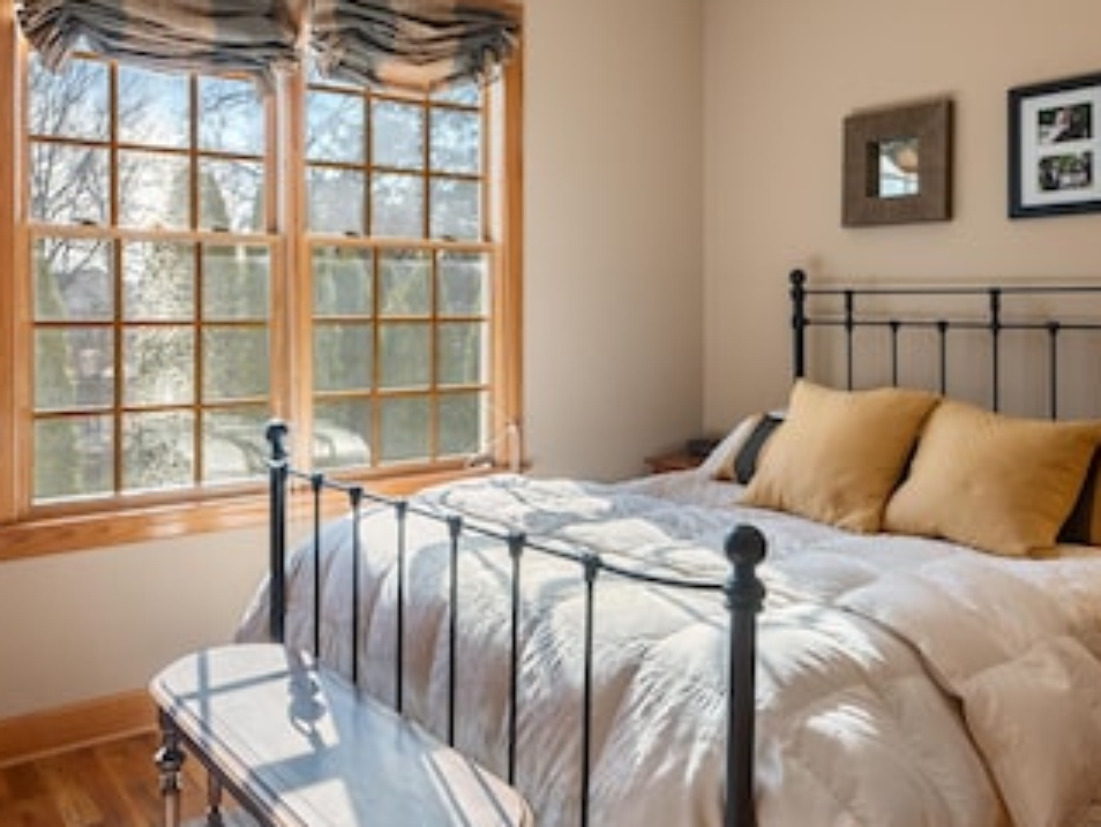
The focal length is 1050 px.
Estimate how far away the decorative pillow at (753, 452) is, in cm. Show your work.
Edges: (771, 412), (734, 483)
Actual size ≈ 25.5 cm
Size in pixels = √((771 − 734)² + (483 − 412)²) = 80 px
Depth = focal length × actual size / size in pixels = 1050 × 25.5 / 80 = 334.7 cm
